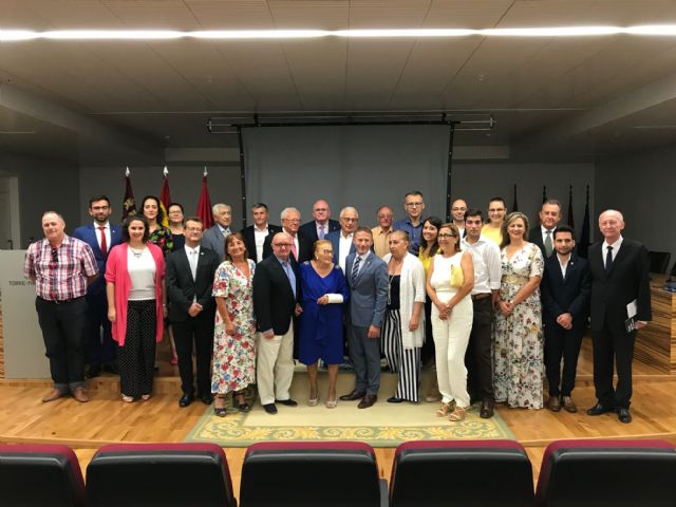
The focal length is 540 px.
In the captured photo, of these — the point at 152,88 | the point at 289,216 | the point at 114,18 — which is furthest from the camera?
the point at 152,88

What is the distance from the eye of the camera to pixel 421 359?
15.0ft

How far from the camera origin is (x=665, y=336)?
4859 millimetres

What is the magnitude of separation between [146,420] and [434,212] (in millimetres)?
4437

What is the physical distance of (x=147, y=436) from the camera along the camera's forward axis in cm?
366

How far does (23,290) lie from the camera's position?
4.70 metres

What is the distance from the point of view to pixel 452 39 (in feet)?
13.6

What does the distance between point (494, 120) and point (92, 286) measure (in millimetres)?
5388

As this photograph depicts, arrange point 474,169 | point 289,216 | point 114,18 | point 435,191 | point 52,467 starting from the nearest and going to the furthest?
point 52,467 → point 114,18 → point 289,216 → point 435,191 → point 474,169

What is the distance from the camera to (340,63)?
473cm

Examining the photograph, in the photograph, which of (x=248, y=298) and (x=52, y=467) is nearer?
(x=52, y=467)

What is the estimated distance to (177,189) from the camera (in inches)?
442

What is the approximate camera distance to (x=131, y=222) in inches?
161

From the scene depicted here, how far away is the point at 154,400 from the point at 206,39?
9.38ft

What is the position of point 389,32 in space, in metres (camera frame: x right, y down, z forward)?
(0.37, -1.62, 3.96)

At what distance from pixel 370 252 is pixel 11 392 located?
3305 mm

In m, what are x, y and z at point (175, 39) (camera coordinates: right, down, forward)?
(-1.21, -1.60, 4.05)

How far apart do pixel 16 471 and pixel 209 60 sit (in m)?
3.87

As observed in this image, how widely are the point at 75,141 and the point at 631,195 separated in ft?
29.5

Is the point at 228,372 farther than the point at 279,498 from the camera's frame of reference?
Yes

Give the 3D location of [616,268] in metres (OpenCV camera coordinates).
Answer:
(1.94, 0.11, 3.78)

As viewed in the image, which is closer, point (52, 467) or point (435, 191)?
point (52, 467)

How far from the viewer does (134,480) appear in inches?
57.8
